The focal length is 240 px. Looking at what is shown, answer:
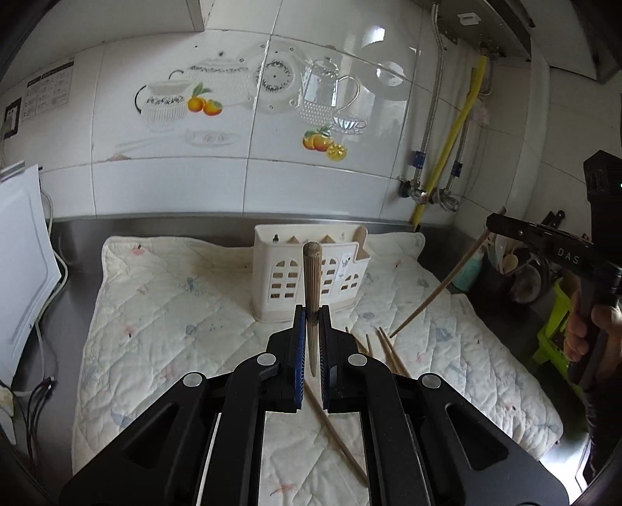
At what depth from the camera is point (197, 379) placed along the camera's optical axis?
2.38 inches

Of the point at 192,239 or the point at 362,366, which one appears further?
the point at 192,239

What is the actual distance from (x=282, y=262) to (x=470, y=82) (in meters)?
0.732

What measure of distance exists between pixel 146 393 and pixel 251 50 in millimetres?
551

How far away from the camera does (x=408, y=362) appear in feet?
1.114

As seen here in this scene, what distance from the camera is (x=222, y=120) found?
358 millimetres

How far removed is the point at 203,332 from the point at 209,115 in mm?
363

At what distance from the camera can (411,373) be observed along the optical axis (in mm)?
319

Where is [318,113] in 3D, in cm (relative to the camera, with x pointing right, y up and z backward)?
(0.9, 26.9, -41.0)

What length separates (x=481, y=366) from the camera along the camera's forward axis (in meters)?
0.333

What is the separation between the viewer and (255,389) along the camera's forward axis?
6.0cm

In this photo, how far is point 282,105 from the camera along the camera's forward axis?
1.249 ft

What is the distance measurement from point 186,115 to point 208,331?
0.365m

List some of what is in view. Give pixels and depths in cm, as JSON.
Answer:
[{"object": "mat", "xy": [163, 296], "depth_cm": 35.8}]

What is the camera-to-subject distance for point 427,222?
655mm

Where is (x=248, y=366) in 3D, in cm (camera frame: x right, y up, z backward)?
(-2.2, -3.8, -7.1)

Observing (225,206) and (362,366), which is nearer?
(362,366)

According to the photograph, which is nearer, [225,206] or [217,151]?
[217,151]
